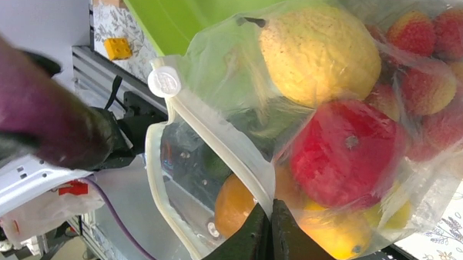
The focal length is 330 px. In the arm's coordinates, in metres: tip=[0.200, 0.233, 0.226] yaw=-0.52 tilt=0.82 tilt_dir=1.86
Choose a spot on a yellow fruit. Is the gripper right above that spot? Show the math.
Yellow fruit: at (317, 43)
Spot straight below the gripper: (318, 178)
Offset right in the image ≈ -0.022 m
Offset up in the image ≈ 0.069 m
Image right, in the arm's axes = (cos(yaw), sin(yaw)) = (cos(-0.52), sin(-0.52)) = (0.868, -0.497)
Image up, in the arm's axes = (-sin(yaw), cos(yaw)) = (0.497, 0.868)
Move = offset right × image right + offset up × image up = -0.022 × (0.868, -0.497) + 0.069 × (0.497, 0.868) = (0.015, 0.071) m
Goal = tip + move = (0.200, 0.233) + (0.015, 0.071) = (0.215, 0.304) m
Length of the move = √(0.015² + 0.071²) = 0.073 m
Lined up (within 0.02 m)? 0.073 ≥ 0.02, so no
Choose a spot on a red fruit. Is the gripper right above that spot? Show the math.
Red fruit: at (348, 145)
Spot straight below the gripper: (318, 178)
Offset right in the image ≈ 0.008 m
Offset up in the image ≈ 0.016 m
Image right, in the arm's axes = (cos(yaw), sin(yaw)) = (cos(-0.52), sin(-0.52)) = (0.868, -0.497)
Image up, in the arm's axes = (-sin(yaw), cos(yaw)) = (0.497, 0.868)
Move = offset right × image right + offset up × image up = 0.008 × (0.868, -0.497) + 0.016 × (0.497, 0.868) = (0.015, 0.010) m
Goal = tip + move = (0.200, 0.233) + (0.015, 0.010) = (0.215, 0.243) m
Length of the move = √(0.015² + 0.010²) = 0.018 m
Lined up (within 0.02 m)? 0.018 < 0.02, so yes
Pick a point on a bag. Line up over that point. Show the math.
Bag: at (319, 91)
Spot straight below the gripper: (318, 178)
Offset right in the image ≈ -0.015 m
Offset up in the image ≈ 0.043 m
Image right, in the arm's axes = (cos(yaw), sin(yaw)) = (cos(-0.52), sin(-0.52)) = (0.868, -0.497)
Image up, in the arm's axes = (-sin(yaw), cos(yaw)) = (0.497, 0.868)
Move = offset right × image right + offset up × image up = -0.015 × (0.868, -0.497) + 0.043 × (0.497, 0.868) = (0.008, 0.045) m
Goal = tip + move = (0.200, 0.233) + (0.008, 0.045) = (0.208, 0.278) m
Length of the move = √(0.008² + 0.045²) = 0.046 m
Lined up before the move (within 0.02 m)? 0.046 ≥ 0.02, so no
